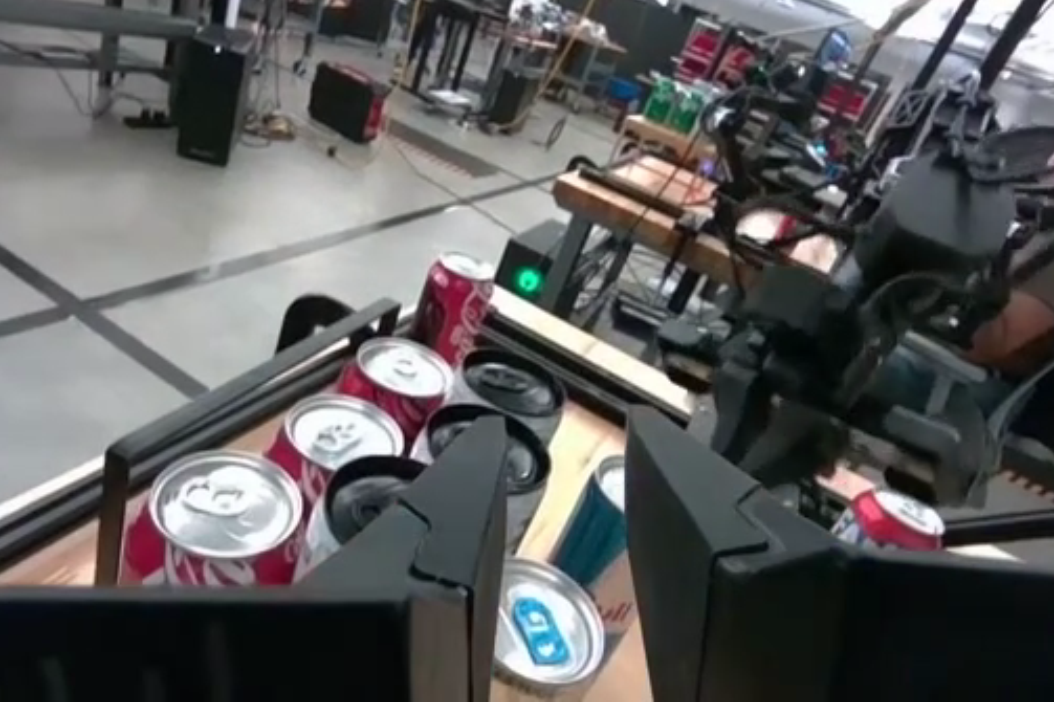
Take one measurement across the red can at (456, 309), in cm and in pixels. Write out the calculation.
Actual span: about 6.3 cm
Opposite edges: (421, 298), (483, 318)
Apparent span = sqrt((483 - 421)^2 + (318 - 298)^2) = 65 px
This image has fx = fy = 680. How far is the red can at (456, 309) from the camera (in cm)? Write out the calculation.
Distance from the camera = focal length * actual span / apparent span = 680 * 6.3 / 65 = 65.9 cm
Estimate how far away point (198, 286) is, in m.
2.427
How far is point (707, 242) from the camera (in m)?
1.702
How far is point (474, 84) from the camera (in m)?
5.782
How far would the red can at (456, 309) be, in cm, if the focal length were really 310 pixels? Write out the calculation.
Distance from the camera = focal length * actual span / apparent span = 310 * 6.3 / 65 = 30.0 cm
